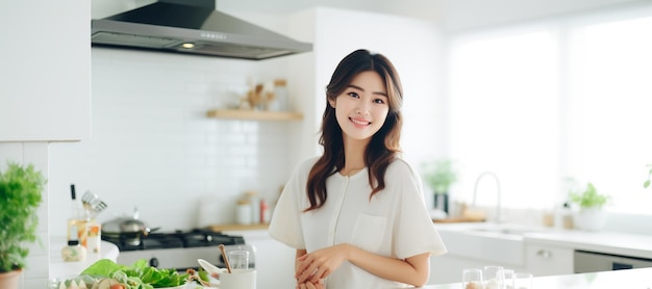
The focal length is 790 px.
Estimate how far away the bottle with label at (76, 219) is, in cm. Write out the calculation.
Edge pixels: (74, 184), (72, 240)
Physical size ~ 31.3 cm
Apparent size = sqrt((74 - 72)**2 + (240 - 184)**2) = 56 px
Distance from the camera = focal length * physical size / apparent size = 790 * 31.3 / 56 = 441.6 cm
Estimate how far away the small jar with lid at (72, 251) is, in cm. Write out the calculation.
Edge pixels: (61, 250), (85, 250)
Physical size ~ 11.7 cm
Apparent size = 85 - 61 = 24 px
Distance from the camera = focal length * physical size / apparent size = 790 * 11.7 / 24 = 385.1 cm
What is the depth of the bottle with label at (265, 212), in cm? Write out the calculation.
Edge pixels: (264, 199), (264, 223)
Physical size ~ 16.9 cm
Apparent size = 223 - 199 = 24 px
Distance from the camera = focal length * physical size / apparent size = 790 * 16.9 / 24 = 556.3 cm
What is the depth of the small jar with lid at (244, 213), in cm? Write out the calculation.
Edge pixels: (243, 199), (244, 224)
Physical size ~ 17.6 cm
Apparent size = sqrt((244 - 243)**2 + (224 - 199)**2) = 25 px
Distance from the camera = focal length * physical size / apparent size = 790 * 17.6 / 25 = 556.2 cm
